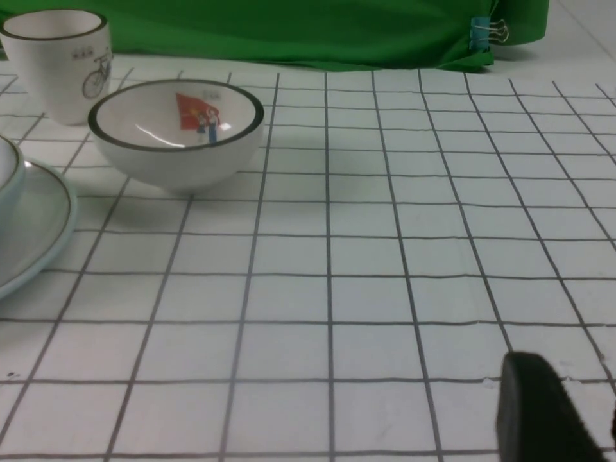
Input: Give me the width of the bowl @ <176, 129>, please. Give it in inches. Round it.
Output: My estimate is 4 in.
Input: depth of the white black-rimmed cup @ <54, 39>
Give it in inches. Round it.
Output: About 18 in from the camera.
Input: Let me know the depth of the bowl @ <176, 129>. Give it in inches. Round it.
Output: Close to 17 in.
